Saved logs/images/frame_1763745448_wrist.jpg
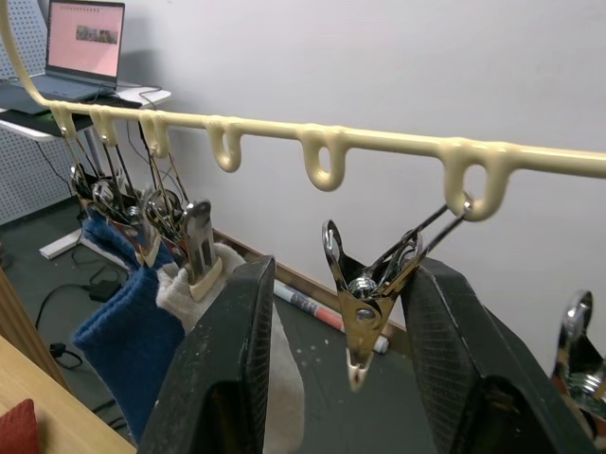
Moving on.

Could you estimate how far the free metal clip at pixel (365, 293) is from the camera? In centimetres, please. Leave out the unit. 9.7
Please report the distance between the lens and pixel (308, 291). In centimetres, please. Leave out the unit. 123.8
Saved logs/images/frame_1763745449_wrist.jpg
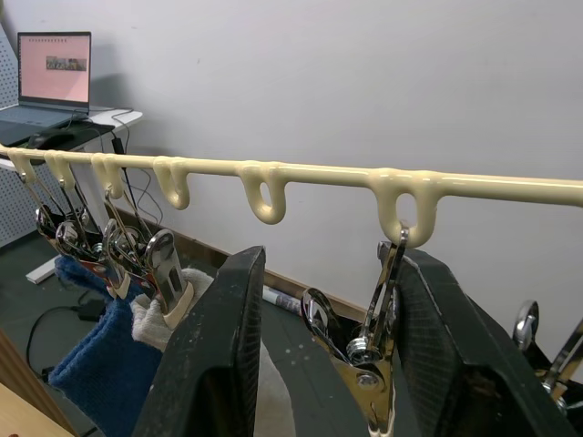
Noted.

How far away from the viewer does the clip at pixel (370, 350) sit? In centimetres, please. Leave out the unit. 9.2
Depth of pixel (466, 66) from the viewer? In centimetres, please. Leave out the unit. 65.4
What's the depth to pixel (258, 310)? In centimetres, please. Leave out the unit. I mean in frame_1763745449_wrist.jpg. 8.3
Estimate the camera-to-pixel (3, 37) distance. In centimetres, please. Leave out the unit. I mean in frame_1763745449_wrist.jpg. 126.2
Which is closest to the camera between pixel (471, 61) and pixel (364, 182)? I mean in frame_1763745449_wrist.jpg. pixel (364, 182)
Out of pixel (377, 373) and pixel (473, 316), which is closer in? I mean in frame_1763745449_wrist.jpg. pixel (473, 316)
